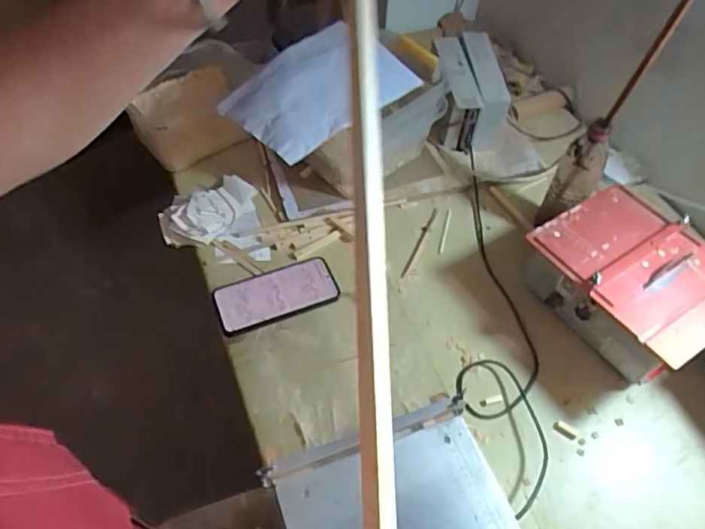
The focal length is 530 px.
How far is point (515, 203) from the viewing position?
3.312ft

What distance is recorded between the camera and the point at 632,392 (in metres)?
0.775

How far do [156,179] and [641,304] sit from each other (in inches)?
47.53

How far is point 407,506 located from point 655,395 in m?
0.419

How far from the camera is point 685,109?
918 millimetres

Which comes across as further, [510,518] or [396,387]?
[396,387]

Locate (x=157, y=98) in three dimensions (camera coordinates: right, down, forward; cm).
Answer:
(-35.7, -30.2, 96.1)

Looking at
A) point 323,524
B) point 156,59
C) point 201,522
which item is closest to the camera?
point 156,59

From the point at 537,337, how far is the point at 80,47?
2.368 feet

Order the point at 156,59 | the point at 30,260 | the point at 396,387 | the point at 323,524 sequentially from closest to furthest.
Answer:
1. the point at 156,59
2. the point at 323,524
3. the point at 396,387
4. the point at 30,260

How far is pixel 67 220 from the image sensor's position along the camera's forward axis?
1.620 metres

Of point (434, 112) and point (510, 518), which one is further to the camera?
point (434, 112)

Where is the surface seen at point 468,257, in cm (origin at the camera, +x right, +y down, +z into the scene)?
(19.9, -1.2, 92.5)

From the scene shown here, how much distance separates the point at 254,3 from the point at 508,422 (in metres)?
1.483

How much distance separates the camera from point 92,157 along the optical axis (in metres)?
1.486

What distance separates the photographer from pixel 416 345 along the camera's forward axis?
82.5 centimetres

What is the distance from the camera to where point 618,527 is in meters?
0.669

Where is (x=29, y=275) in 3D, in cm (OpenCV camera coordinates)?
(-105.0, 3.5, 169.9)

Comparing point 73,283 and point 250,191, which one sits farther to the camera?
point 73,283

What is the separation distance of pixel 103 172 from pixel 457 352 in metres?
1.179

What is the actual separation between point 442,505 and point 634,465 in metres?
0.294

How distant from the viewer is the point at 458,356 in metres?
0.812

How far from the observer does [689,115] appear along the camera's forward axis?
0.923 m
